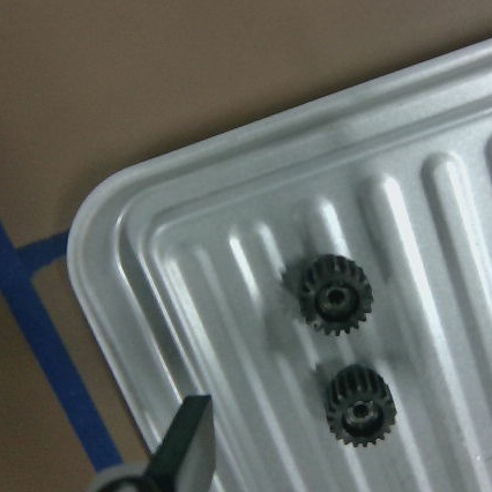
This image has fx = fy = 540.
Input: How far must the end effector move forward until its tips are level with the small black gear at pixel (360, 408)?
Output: Still 0.008 metres.
